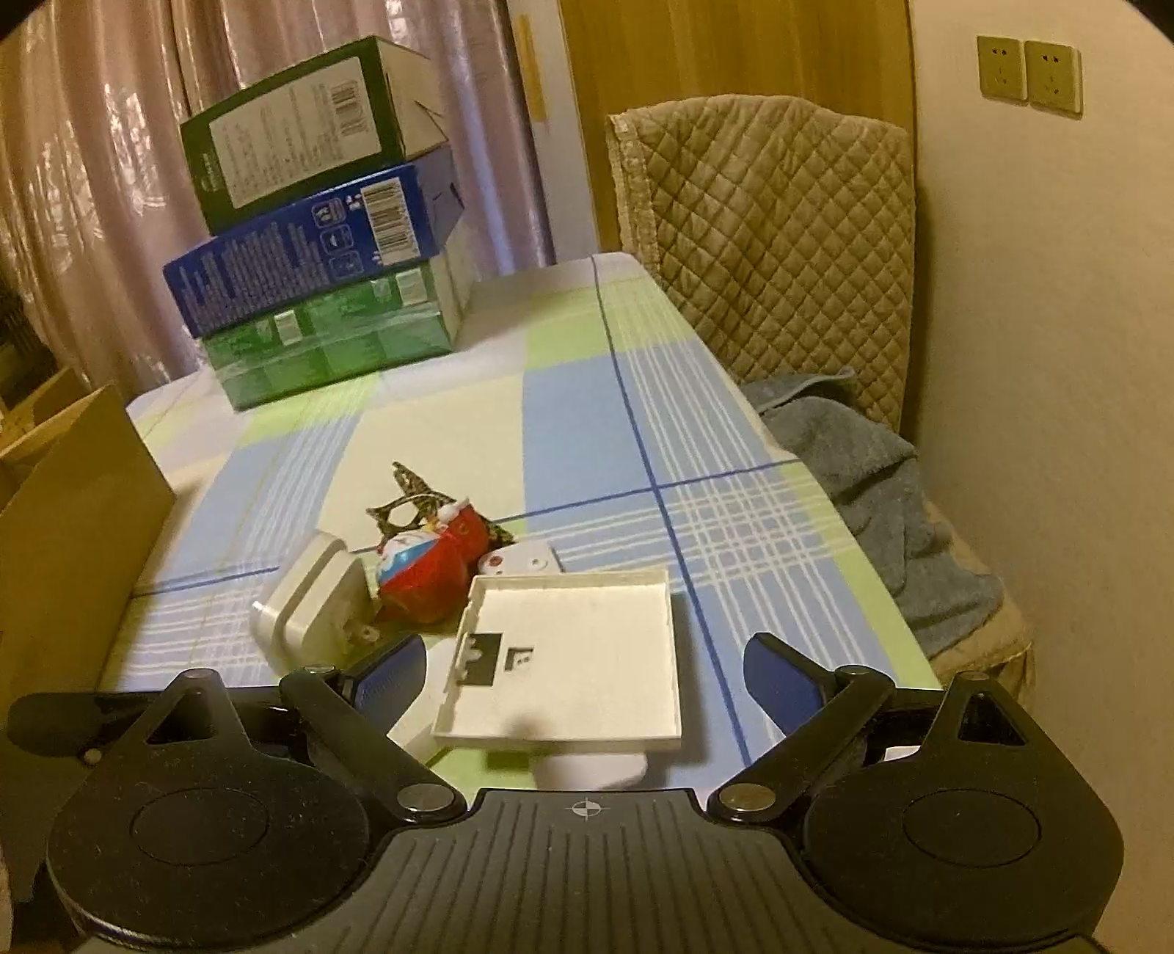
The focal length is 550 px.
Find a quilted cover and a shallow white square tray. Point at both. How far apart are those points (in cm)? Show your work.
Quilted cover: pixel (768, 213), depth ≈ 57.9 cm
Shallow white square tray: pixel (580, 671), depth ≈ 20.8 cm
Difference across the image ≈ 48.0 cm
Depth difference = 57.9 - 20.8 = 37.1 cm
Distance = √(difference across the image² + depth difference²) = √(48.0² + 37.1²) = 60.7 cm
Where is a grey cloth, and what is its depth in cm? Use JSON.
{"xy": [862, 465], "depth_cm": 59.0}
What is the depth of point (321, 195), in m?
0.375
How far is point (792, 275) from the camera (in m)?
0.627
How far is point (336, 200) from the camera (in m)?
0.381
